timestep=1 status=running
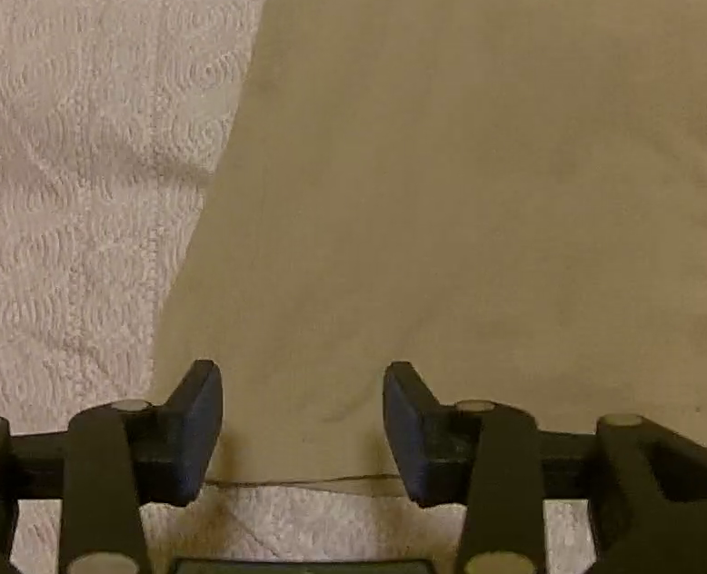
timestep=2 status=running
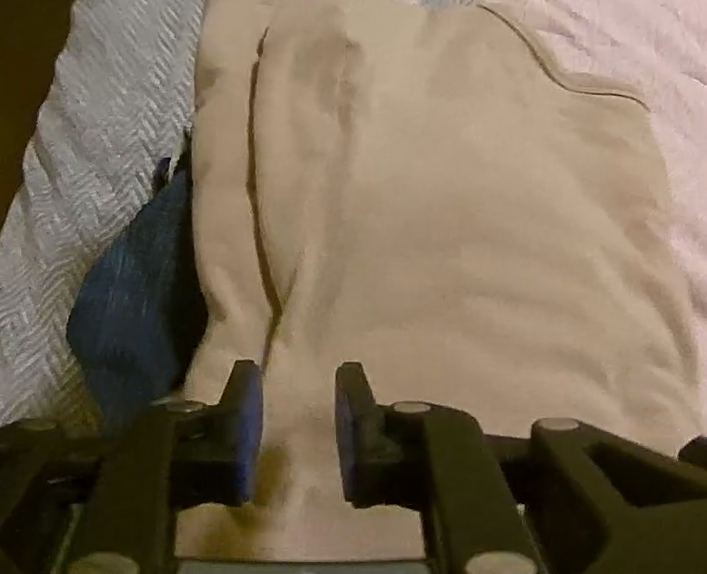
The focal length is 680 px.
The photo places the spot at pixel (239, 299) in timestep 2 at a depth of 220 mm.
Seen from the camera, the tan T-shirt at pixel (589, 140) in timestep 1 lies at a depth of 246 mm.
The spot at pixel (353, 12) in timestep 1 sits 254 mm from the camera.
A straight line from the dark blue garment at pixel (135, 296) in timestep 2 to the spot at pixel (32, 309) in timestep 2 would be 199 mm long.
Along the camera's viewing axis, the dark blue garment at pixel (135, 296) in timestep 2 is 233 mm out.
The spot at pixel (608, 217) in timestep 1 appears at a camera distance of 240 mm.
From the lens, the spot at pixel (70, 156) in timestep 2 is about 441 mm away.
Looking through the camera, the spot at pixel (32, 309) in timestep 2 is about 391 mm away.
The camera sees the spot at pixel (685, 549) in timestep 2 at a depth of 65 mm.
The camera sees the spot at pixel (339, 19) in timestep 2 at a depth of 268 mm.
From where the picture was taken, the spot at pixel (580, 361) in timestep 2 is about 229 mm away.
